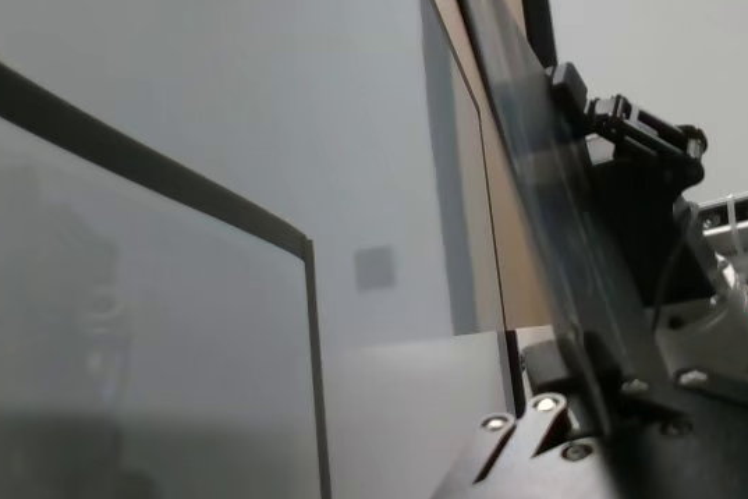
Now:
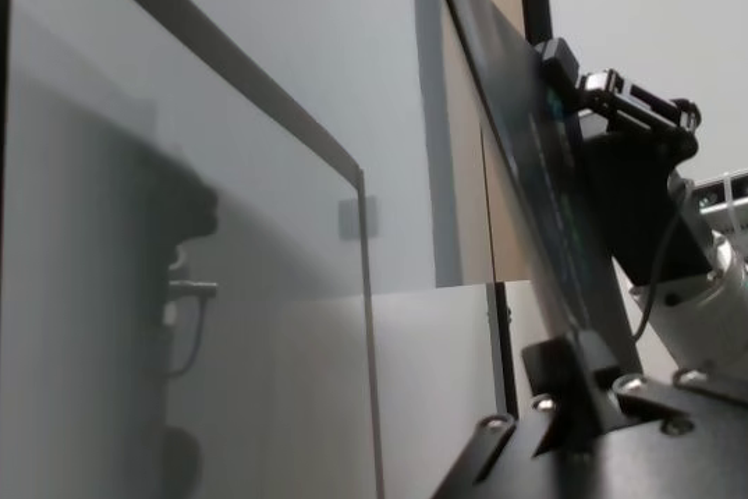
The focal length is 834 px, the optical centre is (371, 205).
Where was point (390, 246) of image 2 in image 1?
[352, 310]
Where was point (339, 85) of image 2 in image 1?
[280, 160]
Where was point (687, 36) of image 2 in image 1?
[694, 76]
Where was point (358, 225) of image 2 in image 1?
[305, 294]
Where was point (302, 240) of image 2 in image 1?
[224, 319]
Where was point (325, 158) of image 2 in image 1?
[258, 234]
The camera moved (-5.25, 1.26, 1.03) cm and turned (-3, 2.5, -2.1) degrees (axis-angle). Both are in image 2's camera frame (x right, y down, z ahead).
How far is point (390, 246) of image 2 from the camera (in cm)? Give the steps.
In image 1: (352, 310)
Lens distortion: small
Without the rotation = (352, 310) rotated by (3, -2.5, 2.1) degrees = (313, 265)
Disparity in x = 313 - 390 = -77 px
Pixels from centre = 313 - 371 = -58 px
Depth = (focal length * move right - pixels from centre * move ahead) / disparity = (834 * (-5.25) - (-58) * 1.03) / (-77) = (-4378.5 - (-59.74)) / (-77) = -4318.76 / (-77) = 56.1 cm
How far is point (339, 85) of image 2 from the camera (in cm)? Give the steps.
In image 1: (280, 160)
Lens distortion: small
Without the rotation = (280, 160) rotated by (3, -2.5, 2.1) degrees = (245, 112)
Disparity in x = 245 - 339 = -94 px
Pixels from centre = 245 - 371 = -126 px
Depth = (focal length * move right - pixels from centre * move ahead) / disparity = (834 * (-5.25) - (-126) * 1.03) / (-94) = (-4378.5 - (-129.78)) / (-94) = -4248.72 / (-94) = 45.2 cm
